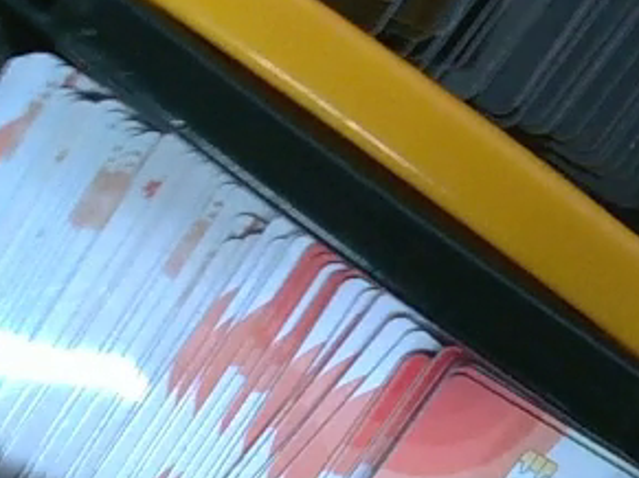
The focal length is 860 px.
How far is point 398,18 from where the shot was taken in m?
0.164

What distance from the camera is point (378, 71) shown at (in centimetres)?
11.1

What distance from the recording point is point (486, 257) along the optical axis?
0.367 feet

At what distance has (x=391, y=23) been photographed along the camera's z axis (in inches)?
6.45
